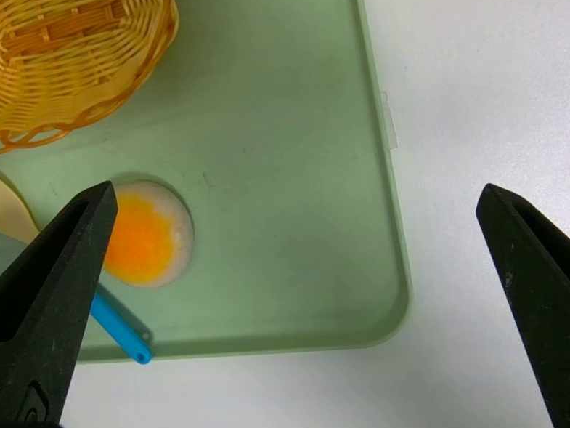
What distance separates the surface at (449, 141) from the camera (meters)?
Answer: 0.252 meters
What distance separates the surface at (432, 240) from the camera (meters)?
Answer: 0.268 meters
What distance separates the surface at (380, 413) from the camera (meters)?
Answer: 0.304 meters
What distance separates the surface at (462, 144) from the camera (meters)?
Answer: 0.251 meters
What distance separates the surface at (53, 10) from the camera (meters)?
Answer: 0.261 meters
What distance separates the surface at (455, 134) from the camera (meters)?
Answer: 0.250 meters
